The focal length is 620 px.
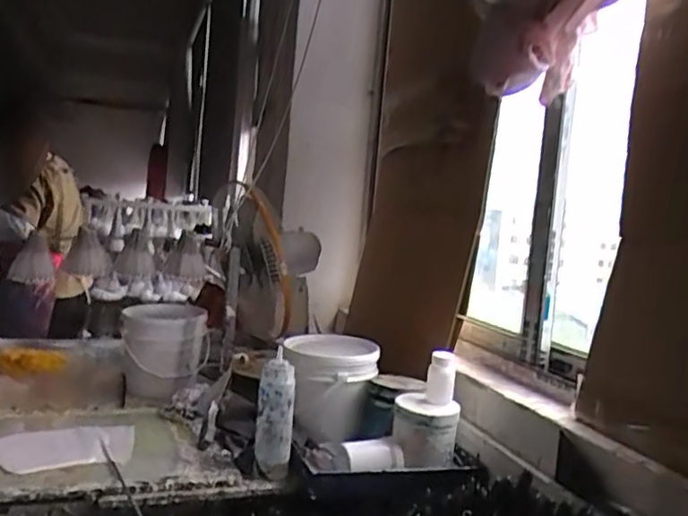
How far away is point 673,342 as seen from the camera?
0.846 m

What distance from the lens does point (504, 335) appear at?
127.7 centimetres

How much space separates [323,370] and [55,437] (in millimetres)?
524

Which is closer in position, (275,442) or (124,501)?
(124,501)

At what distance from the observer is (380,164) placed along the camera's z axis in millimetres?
2048

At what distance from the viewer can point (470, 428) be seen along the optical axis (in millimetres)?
1193

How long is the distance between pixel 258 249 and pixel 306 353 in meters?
0.440

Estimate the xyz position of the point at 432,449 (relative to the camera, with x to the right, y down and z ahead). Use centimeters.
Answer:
(15.6, 33.7, 110.1)

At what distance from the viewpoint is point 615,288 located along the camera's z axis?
956 mm

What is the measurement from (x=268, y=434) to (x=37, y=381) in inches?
35.48

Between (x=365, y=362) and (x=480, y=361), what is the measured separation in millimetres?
251

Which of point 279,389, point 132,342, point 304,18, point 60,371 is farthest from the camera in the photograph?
point 304,18

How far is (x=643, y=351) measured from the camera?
2.951ft

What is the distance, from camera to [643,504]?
79.8 centimetres

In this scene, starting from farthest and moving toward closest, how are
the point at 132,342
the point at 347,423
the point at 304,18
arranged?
the point at 304,18 → the point at 132,342 → the point at 347,423

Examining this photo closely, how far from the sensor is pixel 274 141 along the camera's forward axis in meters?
2.640

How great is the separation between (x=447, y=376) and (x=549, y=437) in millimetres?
231

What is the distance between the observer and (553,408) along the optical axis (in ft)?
3.421

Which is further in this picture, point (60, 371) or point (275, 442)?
point (60, 371)

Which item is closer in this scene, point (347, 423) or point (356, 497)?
point (356, 497)

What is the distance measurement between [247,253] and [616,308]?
979 mm

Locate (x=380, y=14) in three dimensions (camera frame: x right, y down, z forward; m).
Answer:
(0.137, -0.921, 2.364)

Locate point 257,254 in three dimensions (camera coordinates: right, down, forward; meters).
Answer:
(-0.224, -0.008, 1.621)
